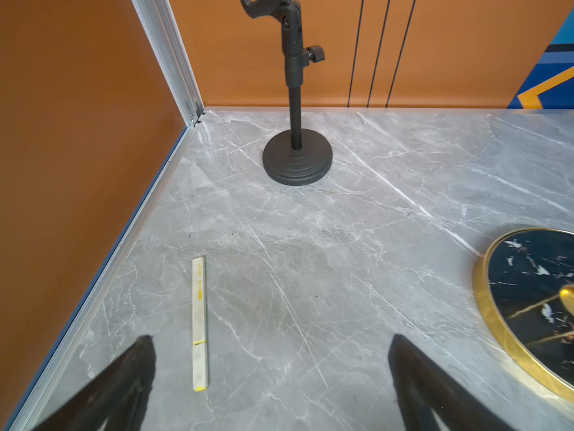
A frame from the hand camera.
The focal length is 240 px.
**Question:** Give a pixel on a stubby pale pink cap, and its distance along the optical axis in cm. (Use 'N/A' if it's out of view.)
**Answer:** N/A

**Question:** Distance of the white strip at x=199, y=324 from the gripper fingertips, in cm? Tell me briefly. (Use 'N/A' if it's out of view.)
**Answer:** From the end effector fingertips to the white strip at x=199, y=324 it is 19.4 centimeters.

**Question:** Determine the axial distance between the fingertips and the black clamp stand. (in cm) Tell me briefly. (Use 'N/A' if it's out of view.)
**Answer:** The gripper's remaining advance to be level with the black clamp stand is 30.1 centimeters.

